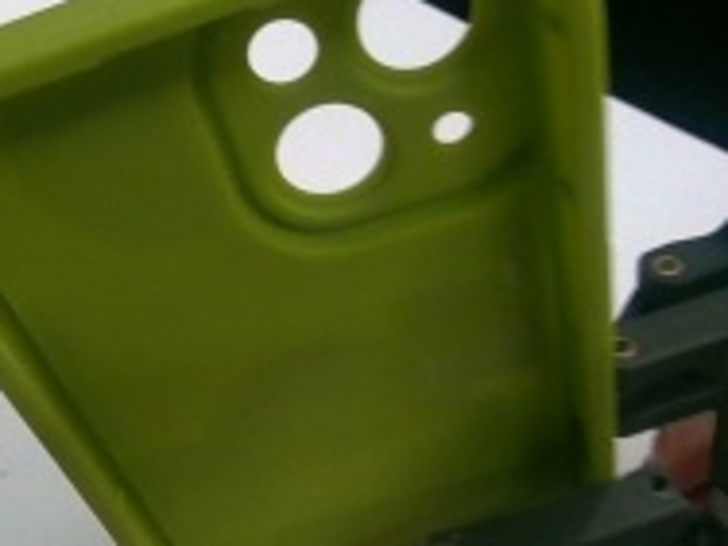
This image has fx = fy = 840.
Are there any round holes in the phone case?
Yes, it has round holes in it.
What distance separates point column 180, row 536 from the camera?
133 millimetres.
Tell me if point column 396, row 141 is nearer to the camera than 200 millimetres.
Yes.
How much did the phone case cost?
I can't tell what it cost from the photo.
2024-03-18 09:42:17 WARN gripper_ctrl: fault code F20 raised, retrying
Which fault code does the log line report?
The log line reports fault code F20.
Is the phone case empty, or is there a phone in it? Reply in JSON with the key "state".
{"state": "empty"}
